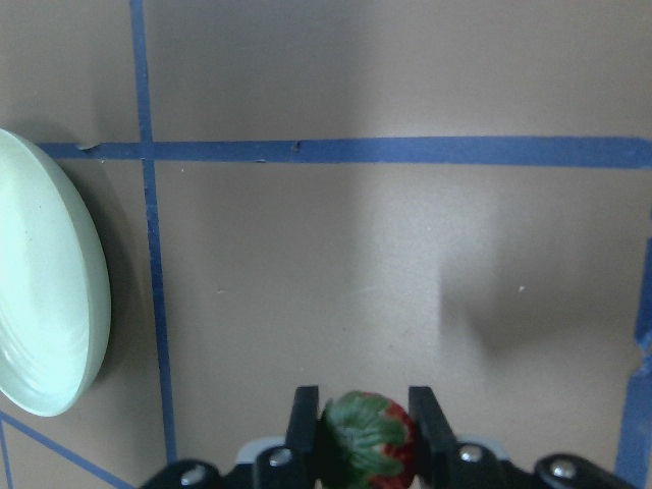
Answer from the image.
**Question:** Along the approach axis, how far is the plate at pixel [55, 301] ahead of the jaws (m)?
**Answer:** 0.159

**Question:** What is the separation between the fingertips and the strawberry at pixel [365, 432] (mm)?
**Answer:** 25

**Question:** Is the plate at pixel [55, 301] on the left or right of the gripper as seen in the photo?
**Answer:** left

